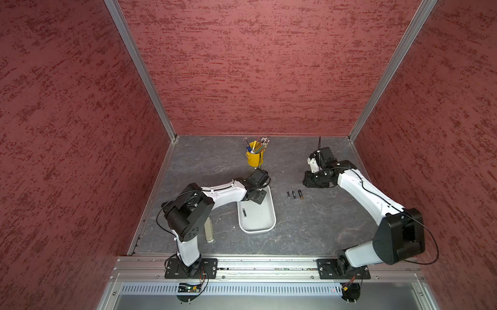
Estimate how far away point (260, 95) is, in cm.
102.8
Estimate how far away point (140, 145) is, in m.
0.924
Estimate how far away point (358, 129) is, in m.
1.199
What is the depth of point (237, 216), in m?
0.830
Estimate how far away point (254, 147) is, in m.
1.045
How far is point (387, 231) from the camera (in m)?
0.433
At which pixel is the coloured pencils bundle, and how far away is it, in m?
(258, 146), 1.006 m
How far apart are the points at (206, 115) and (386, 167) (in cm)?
103.0
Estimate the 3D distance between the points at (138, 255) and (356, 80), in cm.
131.9
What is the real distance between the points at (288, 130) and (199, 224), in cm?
89.7
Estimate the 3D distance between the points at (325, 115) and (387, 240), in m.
0.841
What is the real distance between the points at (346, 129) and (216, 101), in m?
0.852
